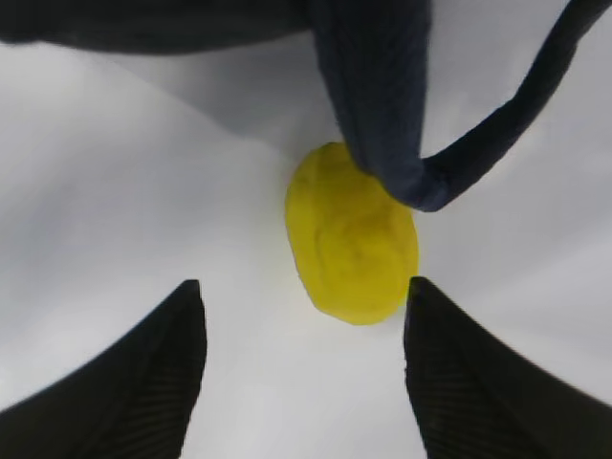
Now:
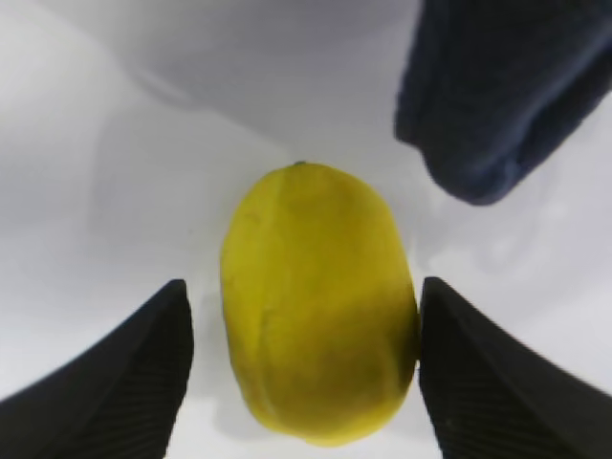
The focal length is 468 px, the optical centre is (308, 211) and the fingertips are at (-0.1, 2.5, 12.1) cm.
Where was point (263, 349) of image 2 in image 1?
[317, 254]
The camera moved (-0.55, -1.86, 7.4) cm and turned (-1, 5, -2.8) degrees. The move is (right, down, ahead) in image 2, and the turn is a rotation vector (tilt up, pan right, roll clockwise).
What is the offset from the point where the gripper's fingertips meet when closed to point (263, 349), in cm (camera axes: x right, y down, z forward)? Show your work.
In image 1: (317, 254)
Lens distortion: small
With the camera's turn undone = (317, 254) rotated by (1, -5, 2.8) degrees = (274, 245)
Disparity in y = 245 - 349 = -104 px
Pixels from centre = 245 - 211 = 34 px
Depth = (focal length · move down - pixels from centre · move ahead) / disparity = (468 · (-1.86) - 34 · 7.4) / (-104) = (-870.48 - 251.6) / (-104) = -1122.08 / (-104) = 10.8 cm
Right of the camera = (x - centre x) · depth / focal length = (263 - 308) · 10.8 / 468 = -1.0 cm
Down from the camera = (y - centre y) · depth / focal length = (349 - 211) · 10.8 / 468 = 3.2 cm
From the fingertips = (right, down, depth) - fingertips = (-1.0, 3.2, 10.8) - (-0.1, 2.5, 12.1) = (-0.9, 0.7, -1.3) cm
Would the fingertips close on that exact spot? yes
